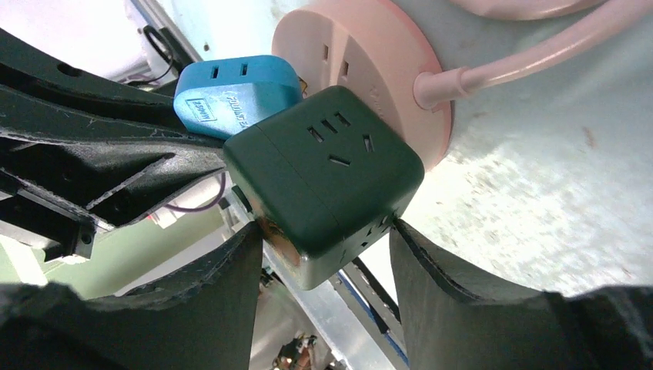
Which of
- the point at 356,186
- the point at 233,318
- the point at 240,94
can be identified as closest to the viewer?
the point at 233,318

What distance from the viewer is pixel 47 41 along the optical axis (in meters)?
0.560

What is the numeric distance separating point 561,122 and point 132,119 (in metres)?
0.175

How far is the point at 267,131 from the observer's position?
12.3cm

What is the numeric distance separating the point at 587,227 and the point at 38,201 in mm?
222

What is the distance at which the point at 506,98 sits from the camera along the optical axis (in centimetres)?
11.7

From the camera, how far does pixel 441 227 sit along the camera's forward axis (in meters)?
0.189

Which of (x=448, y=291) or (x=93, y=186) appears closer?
(x=448, y=291)

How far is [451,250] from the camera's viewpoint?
194 millimetres

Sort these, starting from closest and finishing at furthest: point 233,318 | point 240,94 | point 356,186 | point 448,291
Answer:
point 448,291
point 233,318
point 356,186
point 240,94

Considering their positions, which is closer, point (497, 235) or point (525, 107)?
point (525, 107)

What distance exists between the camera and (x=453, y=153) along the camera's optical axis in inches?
5.96

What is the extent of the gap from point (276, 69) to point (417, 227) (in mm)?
129

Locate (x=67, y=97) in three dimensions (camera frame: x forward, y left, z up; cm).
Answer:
(13.3, 10.6, 3.6)

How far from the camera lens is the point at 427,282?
8.6 cm

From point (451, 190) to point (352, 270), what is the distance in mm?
211

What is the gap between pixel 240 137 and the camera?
0.399 ft

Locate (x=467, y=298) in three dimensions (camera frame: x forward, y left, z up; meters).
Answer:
(0.064, -0.027, -0.022)

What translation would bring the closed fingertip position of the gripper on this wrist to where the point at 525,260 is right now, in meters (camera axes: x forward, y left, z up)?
(0.002, -0.091, -0.017)

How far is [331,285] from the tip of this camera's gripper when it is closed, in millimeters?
330

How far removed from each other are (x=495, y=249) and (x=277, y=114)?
0.406 feet

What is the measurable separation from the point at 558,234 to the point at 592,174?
0.106ft

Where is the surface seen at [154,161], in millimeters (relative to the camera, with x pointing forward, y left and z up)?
(163, 87, 12)

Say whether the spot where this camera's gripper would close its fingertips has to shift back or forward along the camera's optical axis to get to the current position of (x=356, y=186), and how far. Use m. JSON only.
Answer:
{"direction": "back", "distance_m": 0.033}

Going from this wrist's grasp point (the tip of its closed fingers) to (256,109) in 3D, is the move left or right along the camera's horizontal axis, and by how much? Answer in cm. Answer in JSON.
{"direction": "left", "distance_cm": 3.1}

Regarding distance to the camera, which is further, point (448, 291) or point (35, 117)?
point (35, 117)

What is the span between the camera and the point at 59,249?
0.158 meters
